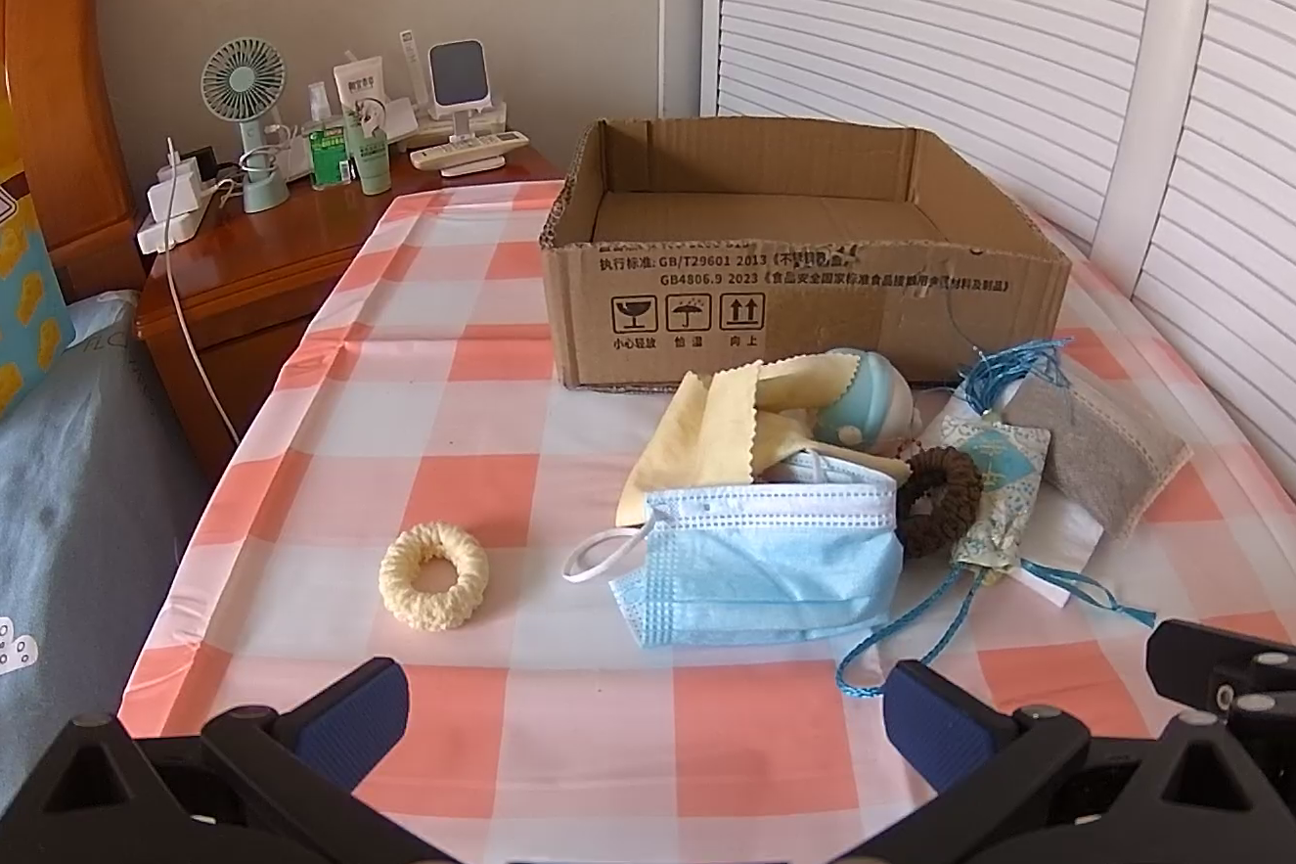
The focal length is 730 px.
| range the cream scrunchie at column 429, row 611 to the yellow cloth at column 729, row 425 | 12.6 centimetres. |
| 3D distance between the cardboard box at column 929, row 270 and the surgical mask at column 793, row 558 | 16.0 centimetres. |
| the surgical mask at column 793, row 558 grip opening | 5.4 centimetres. |
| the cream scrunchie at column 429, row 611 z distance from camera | 24.8 centimetres. |
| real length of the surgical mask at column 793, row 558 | 9.5 centimetres. |
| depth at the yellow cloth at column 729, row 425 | 26.2 centimetres. |
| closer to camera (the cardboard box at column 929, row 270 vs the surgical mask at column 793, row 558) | The surgical mask. |
